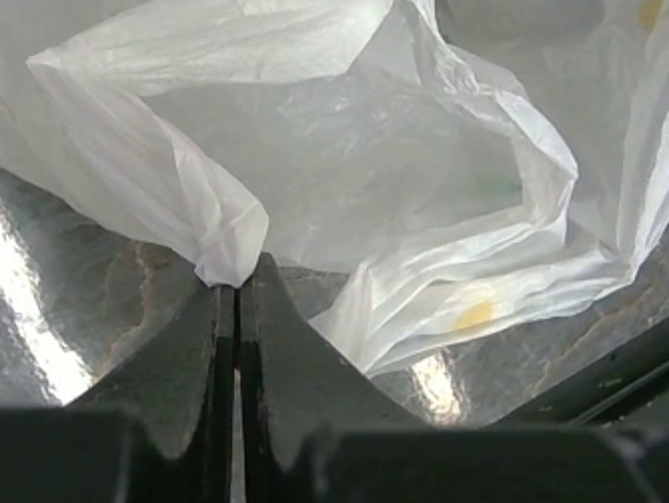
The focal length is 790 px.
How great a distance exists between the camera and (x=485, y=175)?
0.623 feet

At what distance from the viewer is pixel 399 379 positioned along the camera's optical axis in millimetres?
414

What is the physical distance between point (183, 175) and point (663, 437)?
0.10 m

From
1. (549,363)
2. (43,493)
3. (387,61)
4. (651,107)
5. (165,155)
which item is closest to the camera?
(43,493)

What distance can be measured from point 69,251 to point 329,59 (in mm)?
233

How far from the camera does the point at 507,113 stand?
0.567 ft

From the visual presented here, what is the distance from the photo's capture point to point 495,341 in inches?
16.88

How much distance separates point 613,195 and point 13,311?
25.9 centimetres

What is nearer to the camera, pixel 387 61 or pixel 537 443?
pixel 537 443

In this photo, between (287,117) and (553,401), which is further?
(553,401)

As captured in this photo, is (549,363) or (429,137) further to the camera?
(549,363)

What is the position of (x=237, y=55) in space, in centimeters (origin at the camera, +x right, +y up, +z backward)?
(-1.9, 3.7, -14.6)

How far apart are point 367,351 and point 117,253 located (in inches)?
8.46

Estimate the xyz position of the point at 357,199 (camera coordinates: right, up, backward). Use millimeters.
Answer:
(5, 13, -187)

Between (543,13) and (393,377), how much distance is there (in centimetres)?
20.3

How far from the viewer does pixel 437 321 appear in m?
0.18

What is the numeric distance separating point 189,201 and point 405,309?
0.221 feet

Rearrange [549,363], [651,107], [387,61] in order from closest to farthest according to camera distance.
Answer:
[387,61]
[651,107]
[549,363]

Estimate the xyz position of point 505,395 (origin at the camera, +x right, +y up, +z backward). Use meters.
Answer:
(0.089, -0.075, -0.435)

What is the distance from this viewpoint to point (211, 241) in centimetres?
12.8

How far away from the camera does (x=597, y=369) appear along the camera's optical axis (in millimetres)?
454

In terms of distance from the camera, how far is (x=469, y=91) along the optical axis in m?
0.17

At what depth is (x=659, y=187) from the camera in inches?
8.21
